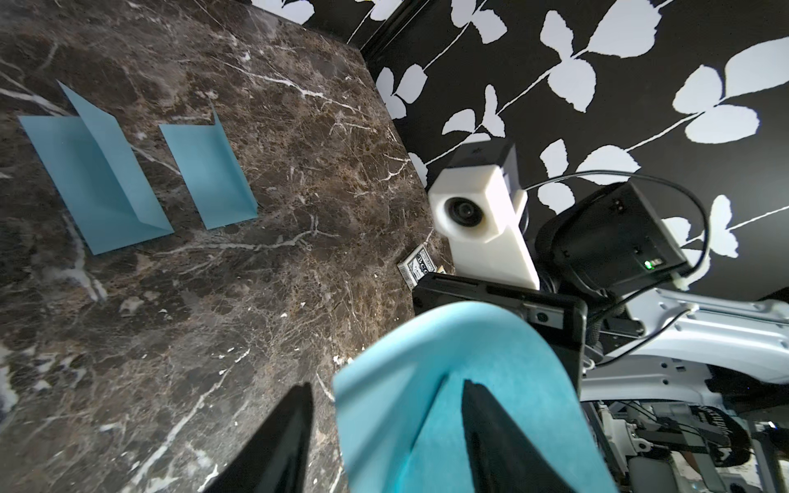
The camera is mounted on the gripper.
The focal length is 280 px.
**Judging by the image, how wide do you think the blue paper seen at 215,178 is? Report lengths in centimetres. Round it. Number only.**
6

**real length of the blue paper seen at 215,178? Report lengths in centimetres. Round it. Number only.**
12

